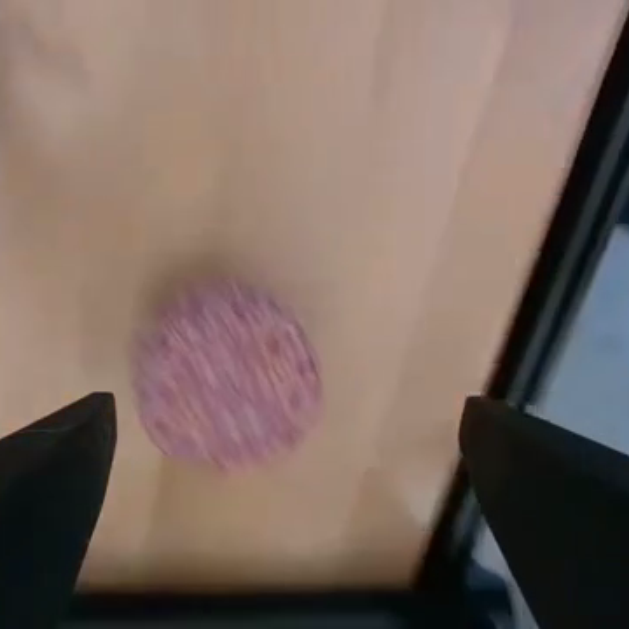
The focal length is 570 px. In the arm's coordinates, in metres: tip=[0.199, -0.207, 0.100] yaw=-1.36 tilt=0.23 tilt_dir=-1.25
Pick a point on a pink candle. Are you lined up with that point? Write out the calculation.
Pink candle: pixel (226, 374)
Where the gripper would land: (212, 306)
Offset right in the image ≈ 0.003 m
Offset up in the image ≈ -0.022 m
Image right, in the arm's axes = (cos(yaw), sin(yaw)) = (cos(-1.36), sin(-1.36)) = (0.209, -0.978)
Image up, in the arm's axes = (-sin(yaw), cos(yaw)) = (0.978, 0.209)
Move = offset right * image right + offset up * image up = 0.003 * (0.209, -0.978) + (-0.022) * (0.978, 0.209) = (-0.021, -0.008) m
New position = tip + move = (0.199, -0.207) + (-0.021, -0.008) = (0.178, -0.215) m
Length of the move = sqrt((-0.021)^2 + (-0.008)^2) = 0.022 m
Lined up (within 0.02 m)? 0.022 >= 0.02, so no
